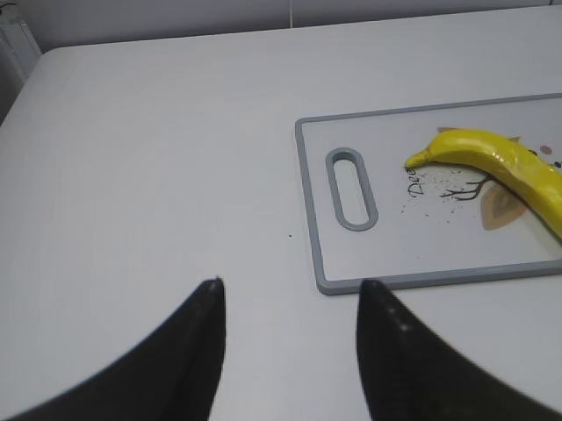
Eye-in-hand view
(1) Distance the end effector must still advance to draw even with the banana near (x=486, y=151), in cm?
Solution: 31 cm
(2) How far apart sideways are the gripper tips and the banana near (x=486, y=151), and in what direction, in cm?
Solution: right 19 cm
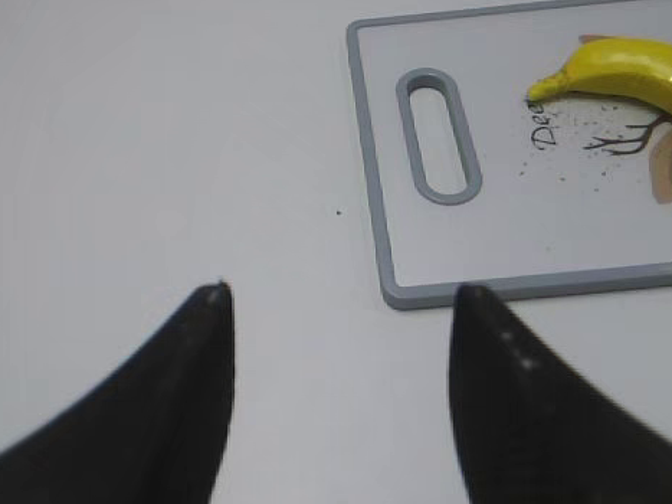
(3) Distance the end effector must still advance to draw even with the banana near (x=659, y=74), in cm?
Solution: 31 cm
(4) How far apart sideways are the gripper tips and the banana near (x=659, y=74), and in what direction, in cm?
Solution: right 19 cm
